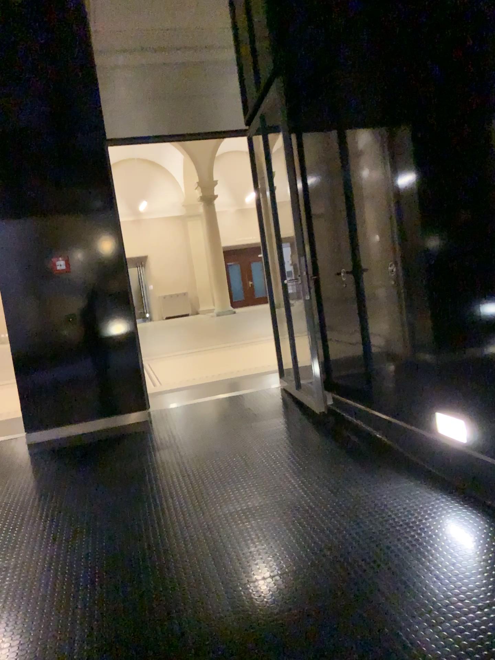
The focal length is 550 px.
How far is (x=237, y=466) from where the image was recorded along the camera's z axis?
356cm

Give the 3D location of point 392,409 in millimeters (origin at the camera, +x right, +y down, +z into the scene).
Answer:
(964, 577, 3633)

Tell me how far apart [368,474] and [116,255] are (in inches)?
111

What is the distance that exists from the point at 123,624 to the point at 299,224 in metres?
2.87

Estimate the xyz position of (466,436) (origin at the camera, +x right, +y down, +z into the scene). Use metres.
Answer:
(1.15, 0.59, 2.86)

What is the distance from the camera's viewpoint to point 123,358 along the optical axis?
4.90m

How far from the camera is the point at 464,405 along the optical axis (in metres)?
2.87

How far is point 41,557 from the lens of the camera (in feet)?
9.05

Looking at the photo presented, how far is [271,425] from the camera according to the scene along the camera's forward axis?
4.34 metres

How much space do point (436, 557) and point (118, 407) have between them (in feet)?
10.3

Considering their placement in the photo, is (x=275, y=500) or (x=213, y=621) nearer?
(x=213, y=621)

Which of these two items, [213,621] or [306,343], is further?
[306,343]

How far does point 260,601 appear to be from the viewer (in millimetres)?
2174

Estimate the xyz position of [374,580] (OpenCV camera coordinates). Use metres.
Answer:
(0.52, 1.05, 2.23)

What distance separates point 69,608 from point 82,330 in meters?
2.84

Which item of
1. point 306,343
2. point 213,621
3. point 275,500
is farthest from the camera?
point 306,343

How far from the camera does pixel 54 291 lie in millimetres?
4637

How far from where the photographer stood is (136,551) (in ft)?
8.75

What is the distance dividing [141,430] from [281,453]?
4.22 ft

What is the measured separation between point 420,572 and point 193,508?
1.29m

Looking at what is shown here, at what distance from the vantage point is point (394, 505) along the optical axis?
284cm

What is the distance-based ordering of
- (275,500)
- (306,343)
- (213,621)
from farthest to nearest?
(306,343)
(275,500)
(213,621)
